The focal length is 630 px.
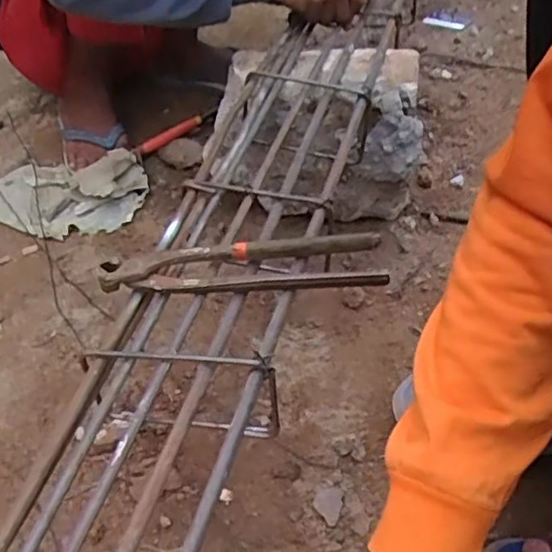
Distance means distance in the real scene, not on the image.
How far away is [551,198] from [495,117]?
2.333ft

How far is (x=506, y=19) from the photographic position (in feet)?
3.97

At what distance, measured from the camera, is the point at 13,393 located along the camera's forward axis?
0.67 m

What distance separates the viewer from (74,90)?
38.22 inches

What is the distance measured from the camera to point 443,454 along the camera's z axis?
0.33 meters

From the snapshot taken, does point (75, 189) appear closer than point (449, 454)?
No

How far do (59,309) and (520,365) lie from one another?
1.870ft

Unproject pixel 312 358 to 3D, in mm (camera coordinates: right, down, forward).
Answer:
(39, 89, 680)

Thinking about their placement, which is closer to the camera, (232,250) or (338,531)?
(232,250)

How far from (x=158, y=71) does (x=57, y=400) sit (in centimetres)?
59.7

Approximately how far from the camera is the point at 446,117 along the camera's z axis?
997mm

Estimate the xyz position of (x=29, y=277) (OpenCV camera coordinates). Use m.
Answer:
(-0.320, 0.002, 0.803)

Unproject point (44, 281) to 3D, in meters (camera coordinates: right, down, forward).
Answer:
(-0.295, 0.007, 0.789)

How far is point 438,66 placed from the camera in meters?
1.11

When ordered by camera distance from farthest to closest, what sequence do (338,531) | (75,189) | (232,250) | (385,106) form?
1. (75,189)
2. (385,106)
3. (338,531)
4. (232,250)

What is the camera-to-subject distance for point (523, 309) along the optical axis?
1.100ft

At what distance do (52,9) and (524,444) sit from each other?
0.67 meters

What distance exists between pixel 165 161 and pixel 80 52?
19.0 centimetres

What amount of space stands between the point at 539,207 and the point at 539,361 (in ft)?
0.27

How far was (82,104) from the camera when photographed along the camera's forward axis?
3.360ft

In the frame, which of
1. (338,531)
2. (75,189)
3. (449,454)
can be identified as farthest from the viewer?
(75,189)

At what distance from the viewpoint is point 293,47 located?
764mm
